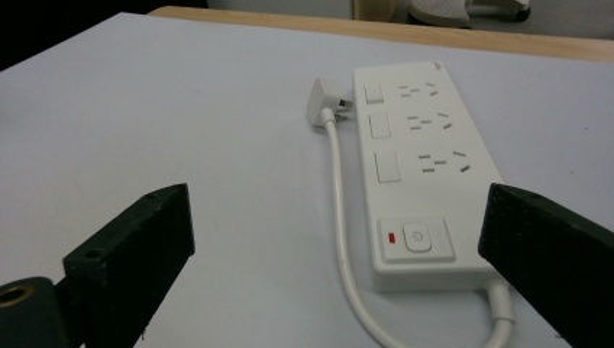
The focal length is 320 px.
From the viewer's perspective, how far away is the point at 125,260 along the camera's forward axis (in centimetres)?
6.3

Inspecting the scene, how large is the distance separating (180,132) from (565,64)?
39.1cm

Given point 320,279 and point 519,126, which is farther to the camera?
point 519,126

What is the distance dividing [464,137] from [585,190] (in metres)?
0.086

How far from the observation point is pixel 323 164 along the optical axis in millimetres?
260

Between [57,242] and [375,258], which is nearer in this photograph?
[375,258]

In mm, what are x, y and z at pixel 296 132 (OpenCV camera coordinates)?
(-10, -38, 293)

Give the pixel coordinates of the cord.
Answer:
[338,210]

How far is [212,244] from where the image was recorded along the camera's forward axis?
221 millimetres

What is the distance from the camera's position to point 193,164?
0.282m

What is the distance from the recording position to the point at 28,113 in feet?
1.280

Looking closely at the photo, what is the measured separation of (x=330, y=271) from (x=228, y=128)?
0.601 ft

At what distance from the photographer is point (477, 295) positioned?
0.176 metres

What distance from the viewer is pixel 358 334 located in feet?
0.556

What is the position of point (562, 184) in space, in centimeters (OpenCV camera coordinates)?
(17.8, 0.8, 21.7)

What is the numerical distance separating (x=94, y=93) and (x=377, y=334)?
0.435m

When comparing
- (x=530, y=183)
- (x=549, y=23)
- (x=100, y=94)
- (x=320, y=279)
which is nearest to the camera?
(x=320, y=279)

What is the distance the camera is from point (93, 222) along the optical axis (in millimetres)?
250
